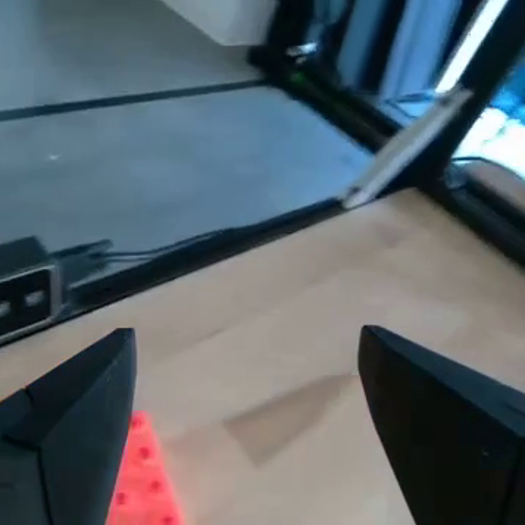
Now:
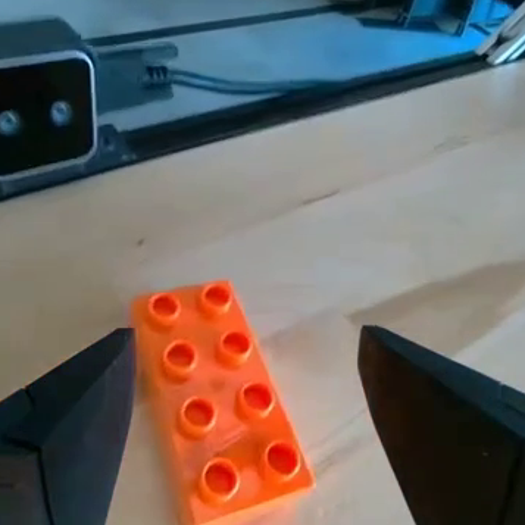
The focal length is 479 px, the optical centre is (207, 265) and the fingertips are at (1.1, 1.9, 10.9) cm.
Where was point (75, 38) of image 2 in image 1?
[45, 255]
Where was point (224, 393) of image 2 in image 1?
[136, 487]
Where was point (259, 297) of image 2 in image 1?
[168, 410]
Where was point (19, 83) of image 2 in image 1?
[10, 285]
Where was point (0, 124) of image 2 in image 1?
out of view
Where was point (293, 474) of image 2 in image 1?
out of view
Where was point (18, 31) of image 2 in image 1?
[9, 252]
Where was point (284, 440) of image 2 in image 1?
[169, 514]
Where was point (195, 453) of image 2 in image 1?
[119, 524]
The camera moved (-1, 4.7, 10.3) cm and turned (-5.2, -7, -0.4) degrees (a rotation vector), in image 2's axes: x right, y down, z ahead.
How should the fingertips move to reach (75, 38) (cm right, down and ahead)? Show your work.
Match in image 1: (45, 255)
Lens distortion: small
Without the rotation = (45, 255) rotated by (5.2, 7, 0.4) degrees = (107, 211)
Disparity in y = 211 - 38 = 173 px
Pixels from centre = 211 - 265 = -54 px
Depth = (focal length * move down - pixels from centre * move ahead) / disparity = (479 * 4.7 - (-54) * 10.3) / 173 = (2251.3 - (-556.2)) / 173 = 2807.5 / 173 = 16.2 cm
Right of the camera = (x - centre x) * depth / focal length = (75 - 207) * 16.2 / 479 = -4.5 cm
Down from the camera = (y - centre y) * depth / focal length = (38 - 265) * 16.2 / 479 = -7.7 cm
Offset = (right, down, depth) - fingertips = (-4.5, -7.7, 16.2) - (1.1, 1.9, 10.9) = (-5.6, -9.6, 5.3) cm
If I closed now, would that point be between the fingertips? no
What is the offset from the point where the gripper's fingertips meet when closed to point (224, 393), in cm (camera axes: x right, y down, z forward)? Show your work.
Match in image 1: (136, 487)
Lens distortion: small
Without the rotation = (136, 487) rotated by (5.2, 7, 0.4) degrees = (195, 434)
Disparity in y = 434 - 393 = 41 px
Pixels from centre = 434 - 265 = 169 px
Depth = (focal length * move down - pixels from centre * move ahead) / disparity = (479 * 4.7 - 169 * 10.3) / 41 = (2251.3 - 1740.7) / 41 = 510.6 / 41 = 12.5 cm
Right of the camera = (x - centre x) * depth / focal length = (224 - 207) * 12.5 / 479 = 0.4 cm
Down from the camera = (y - centre y) * depth / focal length = (393 - 265) * 12.5 / 479 = 3.3 cm
Offset = (right, down, depth) - fingertips = (0.4, 3.3, 12.5) - (1.1, 1.9, 10.9) = (-0.7, 1.4, 1.6) cm
If I closed now, would that point be between the fingertips? no
